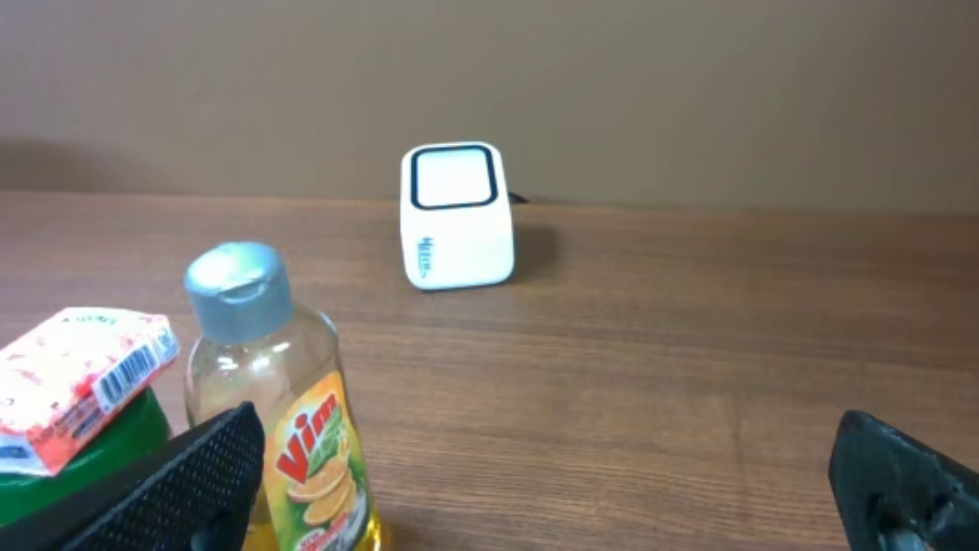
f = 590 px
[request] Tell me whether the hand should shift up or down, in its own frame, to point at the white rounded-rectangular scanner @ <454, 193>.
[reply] down
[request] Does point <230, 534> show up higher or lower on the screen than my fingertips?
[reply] lower
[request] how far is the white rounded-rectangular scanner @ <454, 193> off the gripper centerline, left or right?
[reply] 8.1 cm left
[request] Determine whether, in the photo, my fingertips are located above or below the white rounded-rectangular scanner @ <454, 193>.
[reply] below
